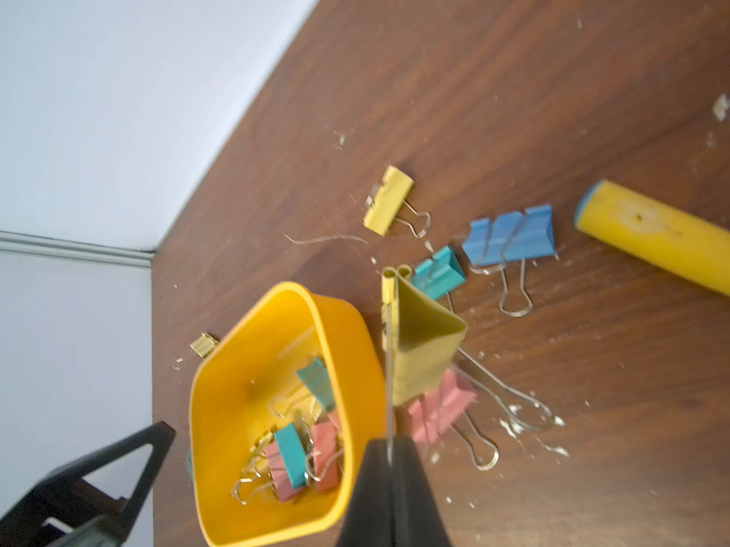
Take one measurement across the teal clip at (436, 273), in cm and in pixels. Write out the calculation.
Actual span ~ 2.8 cm
Edge pixels: (427, 259), (449, 291)
Span in pixels = sqrt((449 - 427)**2 + (291 - 259)**2) = 39 px
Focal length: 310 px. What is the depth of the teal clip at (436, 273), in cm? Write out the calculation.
Depth = focal length * actual span / span in pixels = 310 * 2.8 / 39 = 22.3 cm
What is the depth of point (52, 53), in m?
0.384
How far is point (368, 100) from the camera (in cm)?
31.0
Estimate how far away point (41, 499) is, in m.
0.197
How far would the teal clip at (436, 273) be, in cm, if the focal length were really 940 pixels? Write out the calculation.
Depth = focal length * actual span / span in pixels = 940 * 2.8 / 39 = 67.5 cm
